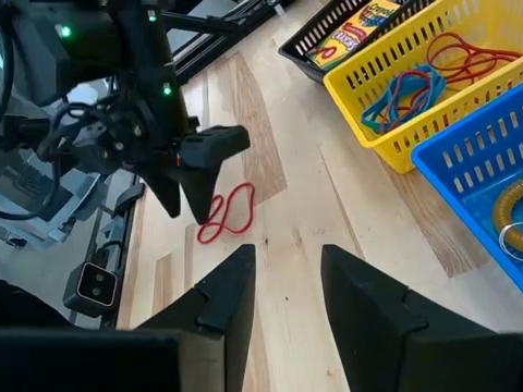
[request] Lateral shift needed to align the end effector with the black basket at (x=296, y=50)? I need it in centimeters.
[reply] 3.5 centimeters to the right
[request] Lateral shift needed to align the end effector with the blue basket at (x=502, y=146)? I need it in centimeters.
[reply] 14.4 centimeters to the right
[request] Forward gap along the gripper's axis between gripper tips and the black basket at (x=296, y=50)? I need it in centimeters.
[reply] 35.3 centimeters
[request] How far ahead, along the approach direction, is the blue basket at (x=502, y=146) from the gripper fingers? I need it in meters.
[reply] 0.123 meters
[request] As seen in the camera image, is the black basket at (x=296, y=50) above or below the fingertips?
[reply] above
